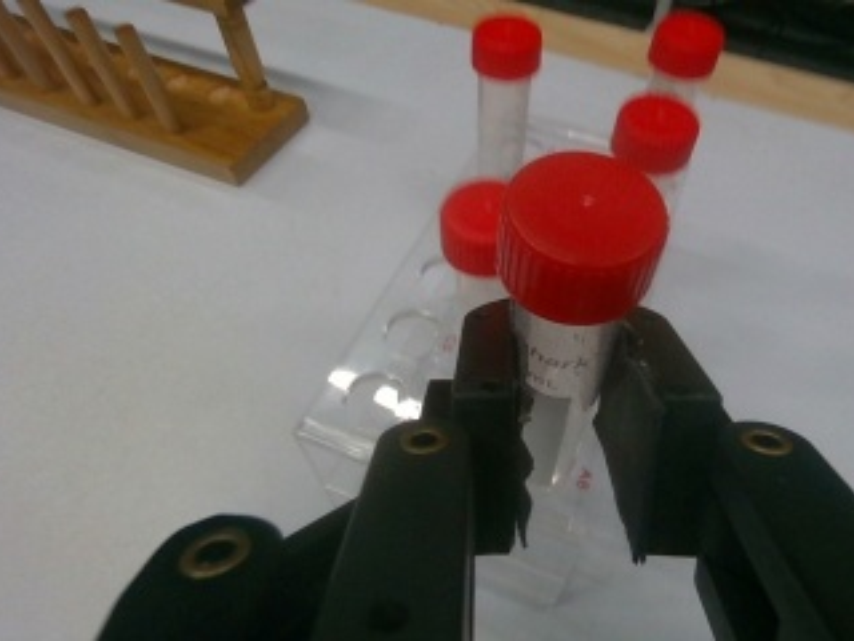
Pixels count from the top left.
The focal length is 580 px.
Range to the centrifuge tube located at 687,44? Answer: Somewhere near 16.9cm.
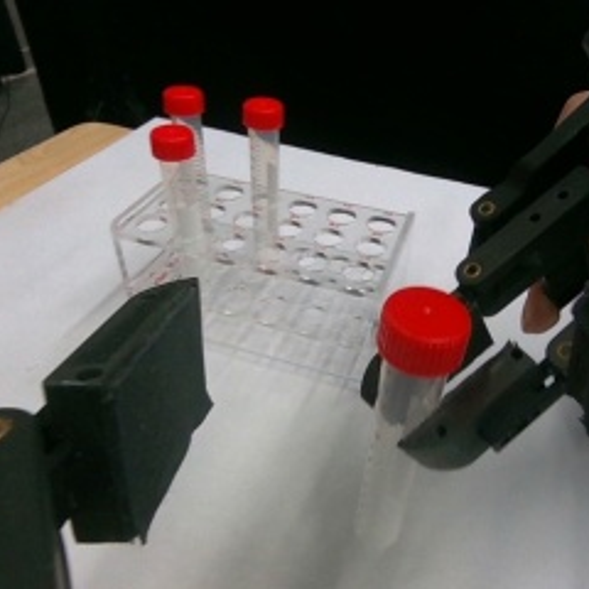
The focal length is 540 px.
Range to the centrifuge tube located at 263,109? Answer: Somewhere near 28.5cm.
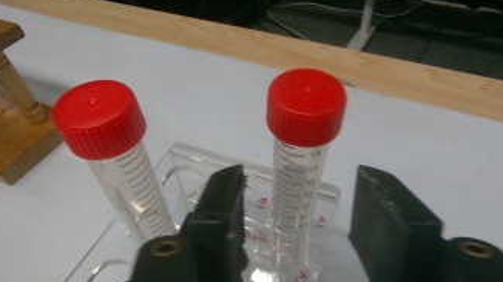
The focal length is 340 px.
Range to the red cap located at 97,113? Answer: Somewhere near 8.3cm.
